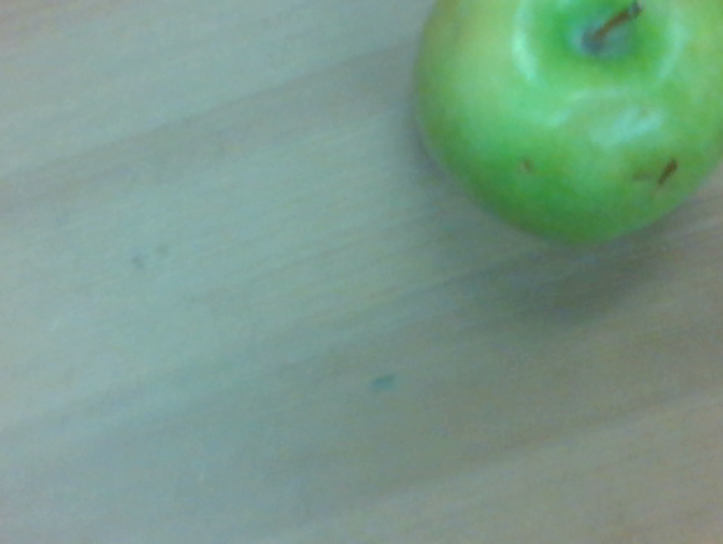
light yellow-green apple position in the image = column 584, row 70
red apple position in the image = Not visible.
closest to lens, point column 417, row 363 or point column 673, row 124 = Point column 673, row 124.
